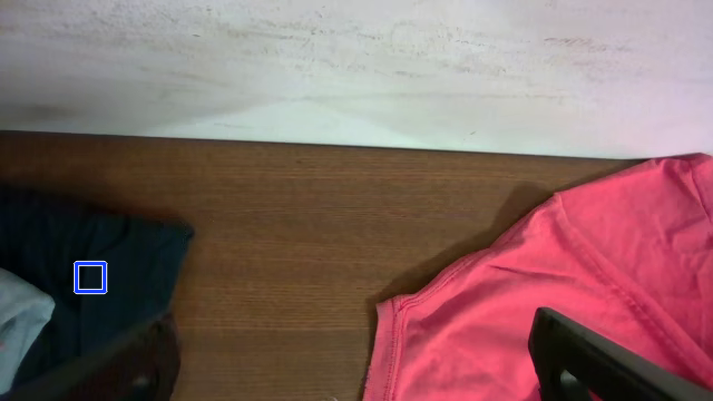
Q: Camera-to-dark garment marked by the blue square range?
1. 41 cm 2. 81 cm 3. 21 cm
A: 3
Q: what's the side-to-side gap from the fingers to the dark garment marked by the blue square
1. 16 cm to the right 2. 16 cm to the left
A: 2
